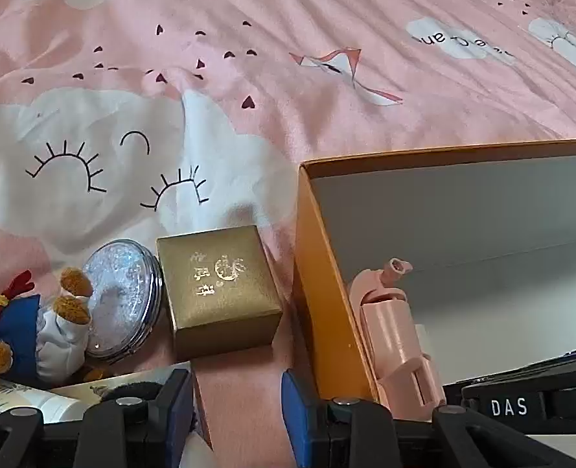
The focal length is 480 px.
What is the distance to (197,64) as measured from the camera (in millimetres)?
415

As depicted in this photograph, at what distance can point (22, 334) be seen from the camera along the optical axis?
212 millimetres

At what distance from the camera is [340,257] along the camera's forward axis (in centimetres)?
29.4

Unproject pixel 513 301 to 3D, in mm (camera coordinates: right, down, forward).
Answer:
(162, 46, 318)

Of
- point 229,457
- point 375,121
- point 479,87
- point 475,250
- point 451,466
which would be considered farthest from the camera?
point 479,87

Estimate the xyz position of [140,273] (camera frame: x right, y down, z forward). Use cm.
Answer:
(-8.1, 2.1, 25.6)

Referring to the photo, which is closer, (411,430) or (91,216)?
(411,430)

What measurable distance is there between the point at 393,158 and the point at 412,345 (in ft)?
0.312

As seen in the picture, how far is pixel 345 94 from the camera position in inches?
15.67

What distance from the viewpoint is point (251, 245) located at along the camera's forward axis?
27.2 cm

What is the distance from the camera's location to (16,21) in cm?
45.5

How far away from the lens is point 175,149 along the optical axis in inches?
13.74

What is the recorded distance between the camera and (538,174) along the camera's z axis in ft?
0.881

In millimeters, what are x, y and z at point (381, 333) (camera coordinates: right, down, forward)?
(48, 50, 239)

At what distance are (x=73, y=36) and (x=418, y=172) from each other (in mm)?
426

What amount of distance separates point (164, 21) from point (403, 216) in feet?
1.181

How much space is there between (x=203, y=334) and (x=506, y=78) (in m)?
0.484

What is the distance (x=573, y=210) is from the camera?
31.4 cm

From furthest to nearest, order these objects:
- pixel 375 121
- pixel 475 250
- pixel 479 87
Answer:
pixel 479 87
pixel 375 121
pixel 475 250

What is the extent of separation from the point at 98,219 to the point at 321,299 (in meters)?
0.170

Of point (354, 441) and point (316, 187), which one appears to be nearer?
point (354, 441)

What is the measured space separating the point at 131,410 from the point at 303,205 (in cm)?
14.9

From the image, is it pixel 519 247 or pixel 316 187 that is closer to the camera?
pixel 316 187
